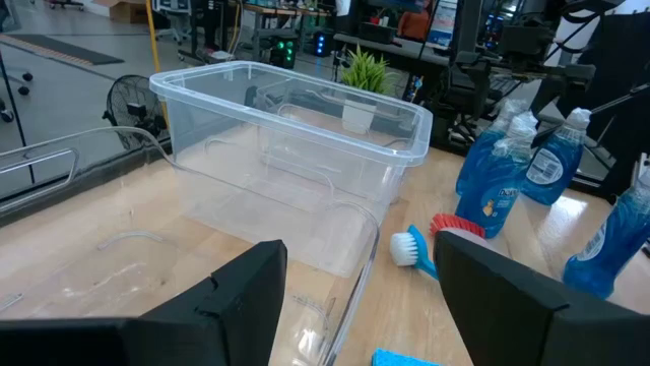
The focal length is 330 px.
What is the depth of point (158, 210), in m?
0.376
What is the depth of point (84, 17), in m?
5.075
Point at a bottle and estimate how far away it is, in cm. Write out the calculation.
Location: (556, 159)
Endpoints: (535, 199), (584, 109)
Apparent span = √((584 - 535)² + (199 - 109)²) = 102 px
Physical span ≈ 16.7 cm
Depth = focal length · physical span / apparent span = 330 · 16.7 / 102 = 54.0 cm
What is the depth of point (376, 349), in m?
0.272
